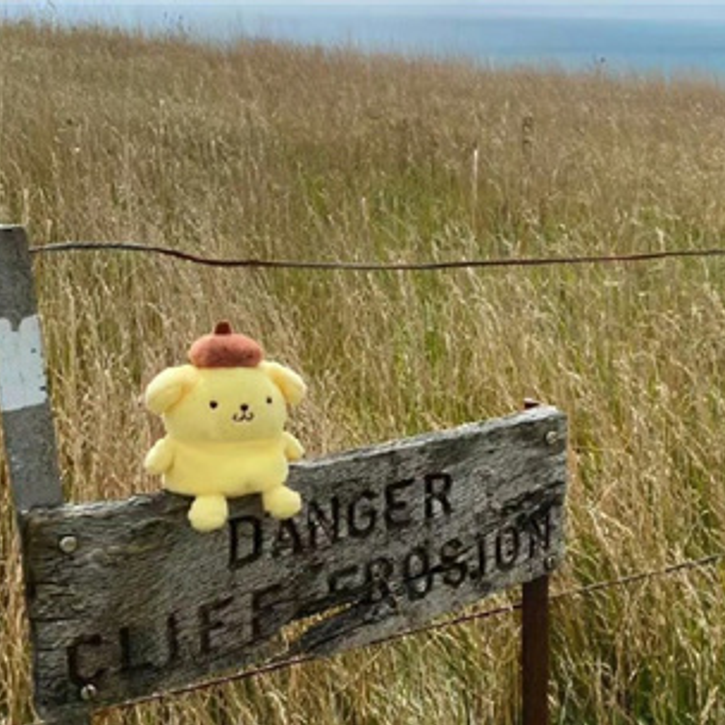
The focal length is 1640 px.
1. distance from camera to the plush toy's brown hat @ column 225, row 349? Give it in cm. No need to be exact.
219
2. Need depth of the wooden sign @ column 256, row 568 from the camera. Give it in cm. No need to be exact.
240
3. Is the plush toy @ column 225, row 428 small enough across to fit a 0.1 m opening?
No
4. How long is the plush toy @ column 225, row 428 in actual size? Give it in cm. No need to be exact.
27
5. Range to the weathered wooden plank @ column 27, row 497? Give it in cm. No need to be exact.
227
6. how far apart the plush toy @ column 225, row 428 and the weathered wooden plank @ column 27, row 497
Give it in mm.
299
